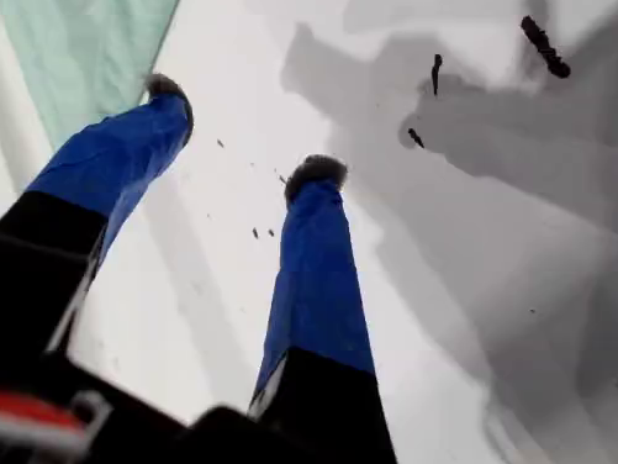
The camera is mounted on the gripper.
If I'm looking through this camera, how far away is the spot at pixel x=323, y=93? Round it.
That's 29 centimetres.
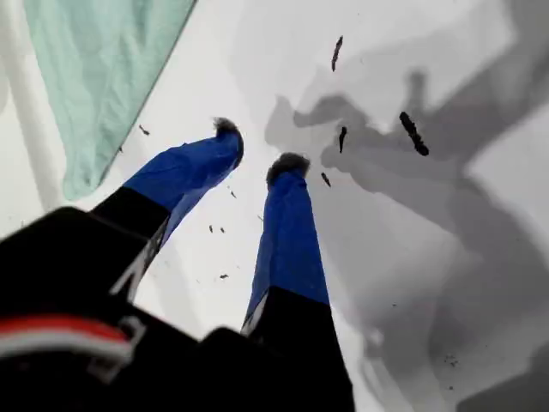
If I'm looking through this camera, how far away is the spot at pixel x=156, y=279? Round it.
That's 45 centimetres.
